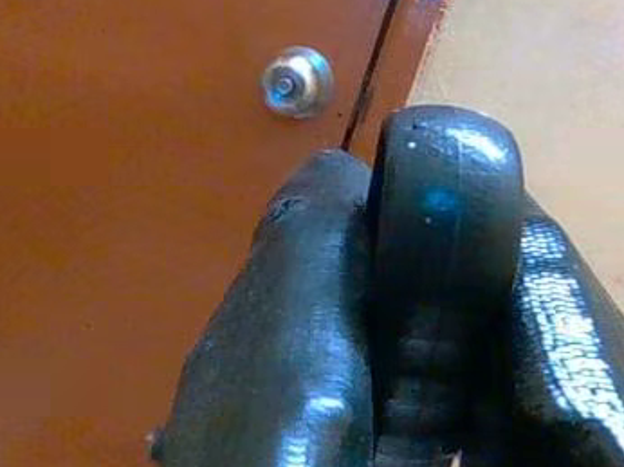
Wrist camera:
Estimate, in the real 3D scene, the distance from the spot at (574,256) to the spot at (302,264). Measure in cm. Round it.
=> In the real scene, the spot at (574,256) and the spot at (302,264) are separated by 3 centimeters, point to point.
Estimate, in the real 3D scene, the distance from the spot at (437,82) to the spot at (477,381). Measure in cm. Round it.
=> In the real scene, the spot at (437,82) and the spot at (477,381) are separated by 56 centimeters, point to point.
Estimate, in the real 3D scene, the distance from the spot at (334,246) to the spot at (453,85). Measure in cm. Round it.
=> In the real scene, the spot at (334,246) and the spot at (453,85) are separated by 56 centimeters, point to point.
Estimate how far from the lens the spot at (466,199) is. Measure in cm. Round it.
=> In camera coordinates, the spot at (466,199) has a depth of 7 centimeters.
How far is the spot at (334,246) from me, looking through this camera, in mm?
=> The z-distance from the camera to the spot at (334,246) is 69 millimeters.
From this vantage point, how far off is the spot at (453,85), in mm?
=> In camera coordinates, the spot at (453,85) has a depth of 599 millimeters.
